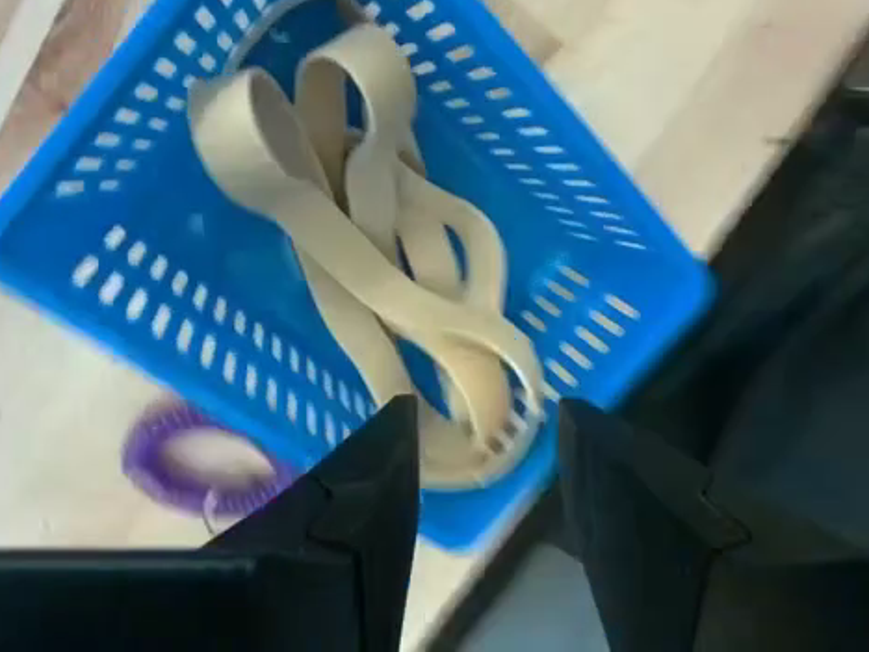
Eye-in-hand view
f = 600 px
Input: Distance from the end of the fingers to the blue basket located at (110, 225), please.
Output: 12.2 centimeters
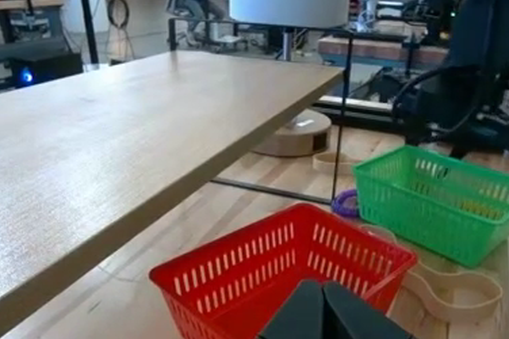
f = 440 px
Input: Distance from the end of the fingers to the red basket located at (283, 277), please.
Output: 25.9 centimeters
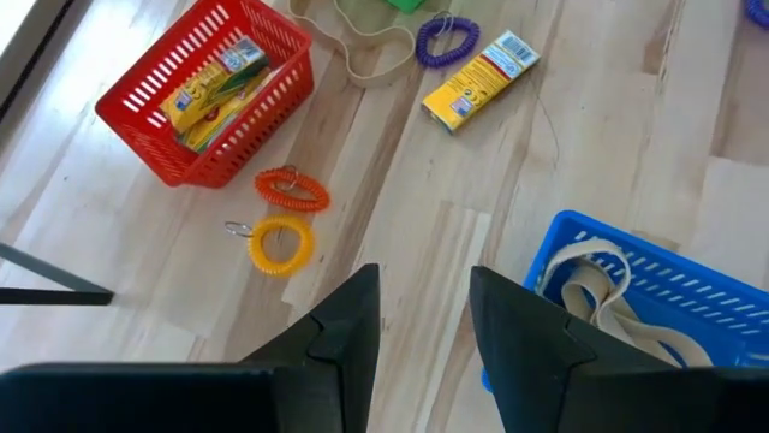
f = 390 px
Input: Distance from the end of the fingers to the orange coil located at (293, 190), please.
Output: 23.3 centimeters
